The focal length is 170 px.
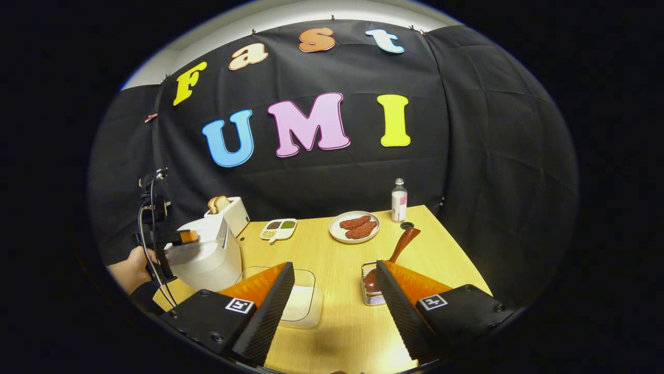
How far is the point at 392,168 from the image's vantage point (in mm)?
786

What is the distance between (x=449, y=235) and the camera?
0.454 m

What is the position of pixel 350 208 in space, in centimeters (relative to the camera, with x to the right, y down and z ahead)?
(9.4, 10.4, 85.6)

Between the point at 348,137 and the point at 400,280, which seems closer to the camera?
the point at 400,280

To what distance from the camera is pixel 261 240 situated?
24.98 inches

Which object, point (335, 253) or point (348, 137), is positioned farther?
point (348, 137)

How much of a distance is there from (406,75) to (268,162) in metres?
0.900

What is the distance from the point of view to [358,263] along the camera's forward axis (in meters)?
0.449

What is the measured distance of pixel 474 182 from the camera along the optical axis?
623 millimetres

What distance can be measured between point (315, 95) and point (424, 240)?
0.804 meters

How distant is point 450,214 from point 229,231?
1.111 meters

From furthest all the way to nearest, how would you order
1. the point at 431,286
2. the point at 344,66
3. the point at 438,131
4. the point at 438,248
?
the point at 438,131 > the point at 344,66 > the point at 438,248 > the point at 431,286

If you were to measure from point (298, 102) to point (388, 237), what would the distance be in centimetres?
74.6

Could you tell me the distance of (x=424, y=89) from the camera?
0.634 metres

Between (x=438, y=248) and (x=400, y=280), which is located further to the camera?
(x=438, y=248)

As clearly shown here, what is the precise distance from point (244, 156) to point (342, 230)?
61.3 cm

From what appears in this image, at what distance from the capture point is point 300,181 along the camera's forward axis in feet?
2.603

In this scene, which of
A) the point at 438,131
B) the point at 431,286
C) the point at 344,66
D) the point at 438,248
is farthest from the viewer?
the point at 438,131

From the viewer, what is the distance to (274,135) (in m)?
0.707

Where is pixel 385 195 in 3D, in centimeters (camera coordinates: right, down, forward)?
(27.5, 2.7, 83.7)

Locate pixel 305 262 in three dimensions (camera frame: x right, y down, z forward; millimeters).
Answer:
(-88, 260, 488)

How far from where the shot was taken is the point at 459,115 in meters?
0.604

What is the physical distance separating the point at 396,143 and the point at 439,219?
622 mm
